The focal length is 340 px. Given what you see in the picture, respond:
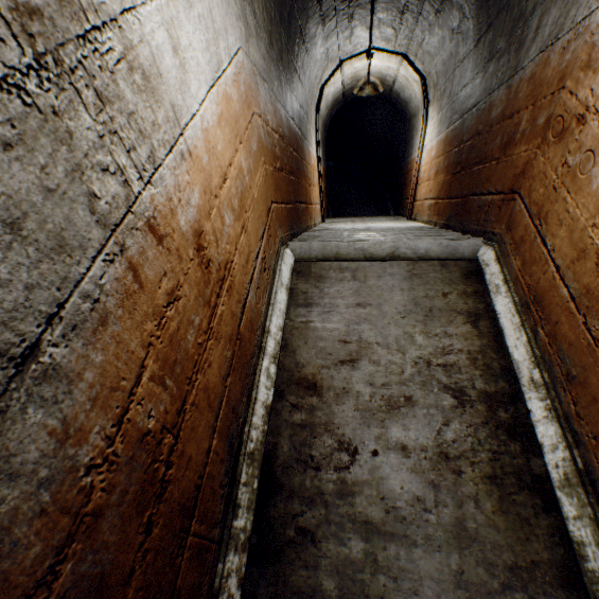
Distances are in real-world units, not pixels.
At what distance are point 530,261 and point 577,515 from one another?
1370 mm

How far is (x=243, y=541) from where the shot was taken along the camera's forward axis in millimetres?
1693

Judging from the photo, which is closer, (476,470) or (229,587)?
(229,587)

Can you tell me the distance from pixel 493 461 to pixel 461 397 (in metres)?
0.38

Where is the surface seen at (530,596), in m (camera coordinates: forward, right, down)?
(1.51, 1.02, 1.31)

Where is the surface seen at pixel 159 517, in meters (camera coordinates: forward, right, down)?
(1.07, -0.44, 0.69)

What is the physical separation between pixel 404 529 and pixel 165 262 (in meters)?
1.71

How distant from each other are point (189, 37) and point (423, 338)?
83.1 inches

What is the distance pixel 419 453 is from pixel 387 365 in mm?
566

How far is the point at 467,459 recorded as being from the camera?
1876mm

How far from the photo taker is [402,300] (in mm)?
2614

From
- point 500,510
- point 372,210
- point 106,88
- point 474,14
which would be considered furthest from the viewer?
point 372,210

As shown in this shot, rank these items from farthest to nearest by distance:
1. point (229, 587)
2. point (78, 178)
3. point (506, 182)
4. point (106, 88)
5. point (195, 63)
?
point (506, 182) > point (229, 587) > point (195, 63) > point (106, 88) > point (78, 178)

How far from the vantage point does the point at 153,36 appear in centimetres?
101

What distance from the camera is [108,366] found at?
0.84 m

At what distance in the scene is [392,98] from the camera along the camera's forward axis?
6427 millimetres

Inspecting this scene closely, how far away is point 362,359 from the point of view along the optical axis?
2331 mm

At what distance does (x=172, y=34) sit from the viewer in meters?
1.12

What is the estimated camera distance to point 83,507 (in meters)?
0.76

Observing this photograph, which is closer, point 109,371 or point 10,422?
point 10,422

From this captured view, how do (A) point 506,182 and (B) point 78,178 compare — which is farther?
(A) point 506,182

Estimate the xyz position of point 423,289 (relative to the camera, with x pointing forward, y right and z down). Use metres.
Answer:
(2.66, 0.97, -0.07)

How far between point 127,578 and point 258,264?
161 centimetres
